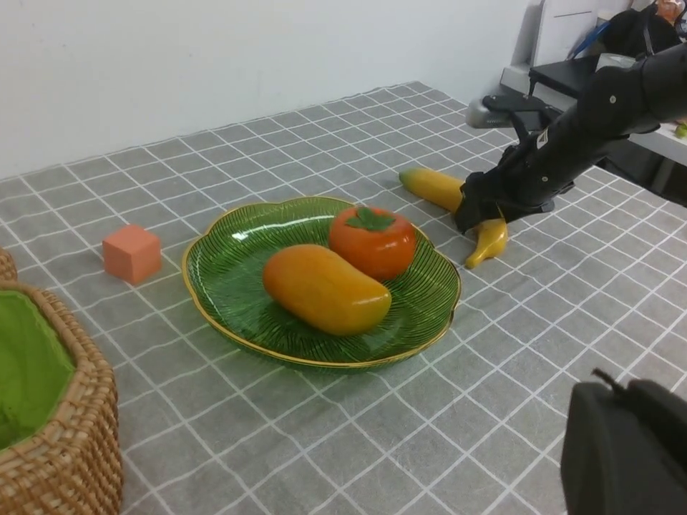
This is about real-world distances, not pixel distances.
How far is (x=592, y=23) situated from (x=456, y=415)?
4.213 feet

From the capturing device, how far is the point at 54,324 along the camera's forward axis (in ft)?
1.261

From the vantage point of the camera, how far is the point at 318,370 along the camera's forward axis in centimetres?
52.1

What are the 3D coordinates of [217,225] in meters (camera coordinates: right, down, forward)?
(-0.127, -0.032, 0.656)

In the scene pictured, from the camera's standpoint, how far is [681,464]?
0.089 meters

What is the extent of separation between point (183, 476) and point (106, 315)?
0.629ft

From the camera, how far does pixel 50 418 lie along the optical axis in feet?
1.075

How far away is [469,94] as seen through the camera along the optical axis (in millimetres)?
1391

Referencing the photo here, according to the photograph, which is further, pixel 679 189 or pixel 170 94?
pixel 679 189

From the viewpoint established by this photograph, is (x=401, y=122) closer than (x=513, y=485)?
No

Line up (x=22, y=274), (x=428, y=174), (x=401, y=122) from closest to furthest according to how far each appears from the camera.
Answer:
1. (x=22, y=274)
2. (x=428, y=174)
3. (x=401, y=122)

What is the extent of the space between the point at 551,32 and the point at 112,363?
1.231 m

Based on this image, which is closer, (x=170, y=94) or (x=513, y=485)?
(x=513, y=485)

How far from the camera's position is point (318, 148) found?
0.944 m

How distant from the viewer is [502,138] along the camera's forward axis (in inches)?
42.38

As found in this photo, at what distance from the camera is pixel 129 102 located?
81.8cm

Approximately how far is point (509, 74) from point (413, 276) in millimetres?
946

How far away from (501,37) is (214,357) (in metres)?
1.051

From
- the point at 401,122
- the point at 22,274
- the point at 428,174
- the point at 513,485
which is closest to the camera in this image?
the point at 513,485

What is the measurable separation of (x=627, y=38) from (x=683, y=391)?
3.433 ft

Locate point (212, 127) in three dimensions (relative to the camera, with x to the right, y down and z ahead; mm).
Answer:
(-187, -186, 939)

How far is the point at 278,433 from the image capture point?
0.501 m

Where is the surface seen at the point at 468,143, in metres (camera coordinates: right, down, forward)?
(0.201, -0.184, 1.038)
